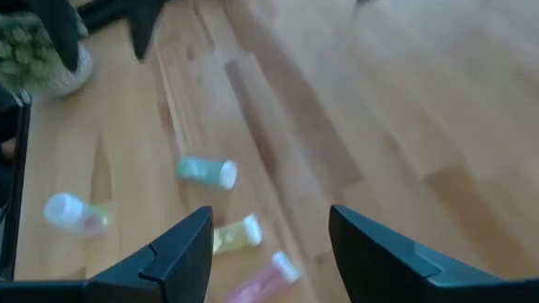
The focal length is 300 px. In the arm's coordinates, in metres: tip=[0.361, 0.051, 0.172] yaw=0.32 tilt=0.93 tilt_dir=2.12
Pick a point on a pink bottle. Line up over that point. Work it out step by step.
Pink bottle: pixel (275, 277)
Spot straight below the gripper: (319, 290)
Error right in the picture ≈ -0.037 m
Error up in the picture ≈ 0.011 m
Picture right, in the arm's axes = (cos(yaw), sin(yaw)) = (cos(0.32), sin(0.32)) = (0.949, 0.315)
Picture up, in the arm's axes = (-sin(yaw), cos(yaw)) = (-0.315, 0.949)
Move = error right × picture right + error up × picture up = -0.037 × (0.949, 0.315) + 0.011 × (-0.315, 0.949) = (-0.039, -0.001) m
Target = tip + move = (0.361, 0.051) + (-0.039, -0.001) = (0.322, 0.050) m
Distance to move = √((-0.039)² + (-0.001)²) = 0.039 m
Lined up to begin with (within 0.02 m)? 0.039 ≥ 0.02, so no
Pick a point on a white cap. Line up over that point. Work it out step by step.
White cap: pixel (228, 175)
Spot straight below the gripper: (319, 290)
Error right in the picture ≈ -0.080 m
Error up in the picture ≈ 0.113 m
Picture right, in the arm's axes = (cos(yaw), sin(yaw)) = (cos(0.32), sin(0.32)) = (0.949, 0.315)
Picture up, in the arm's axes = (-sin(yaw), cos(yaw)) = (-0.315, 0.949)
Move = error right × picture right + error up × picture up = -0.080 × (0.949, 0.315) + 0.113 × (-0.315, 0.949) = (-0.112, 0.082) m
Target = tip + move = (0.361, 0.051) + (-0.112, 0.082) = (0.249, 0.133) m
Distance to move = √((-0.112)² + 0.082²) = 0.139 m
Lined up to begin with (within 0.02 m)? 0.139 ≥ 0.02, so no
